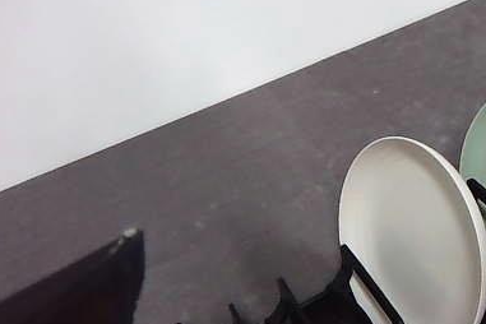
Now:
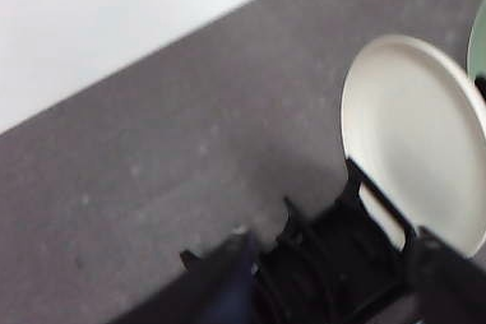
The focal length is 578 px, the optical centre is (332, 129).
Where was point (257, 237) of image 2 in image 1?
[245, 317]
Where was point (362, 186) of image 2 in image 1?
[354, 276]
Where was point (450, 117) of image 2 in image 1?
[443, 217]
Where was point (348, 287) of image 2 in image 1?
out of view
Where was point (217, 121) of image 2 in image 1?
[216, 199]
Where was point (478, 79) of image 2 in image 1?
[469, 184]
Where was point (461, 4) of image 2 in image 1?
[455, 110]
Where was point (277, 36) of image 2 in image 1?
[281, 123]
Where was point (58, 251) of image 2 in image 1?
hidden
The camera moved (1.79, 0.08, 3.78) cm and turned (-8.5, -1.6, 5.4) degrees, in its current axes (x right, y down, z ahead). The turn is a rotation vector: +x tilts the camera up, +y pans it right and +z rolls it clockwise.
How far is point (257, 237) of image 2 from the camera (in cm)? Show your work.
Same point in image 1: (245, 317)
Lens distortion: small
With the camera's turn undone = (245, 317) rotated by (8.5, 1.6, -5.4) degrees = (278, 232)
Parallax in x = 278 − 257 = 21 px
Pixels from centre = 278 − 332 = -54 px
Depth = (focal length × move right − pixels from centre × move ahead) / parallax = (578 × 1.79 − (-54) × 3.78) / 21 = (1034.62 − (-204.12)) / 21 = 1238.74 / 21 = 59.0 cm
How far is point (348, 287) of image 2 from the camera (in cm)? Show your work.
Same point in image 1: out of view, so can't triangulate
Depth by eye ≈ 52.0 cm
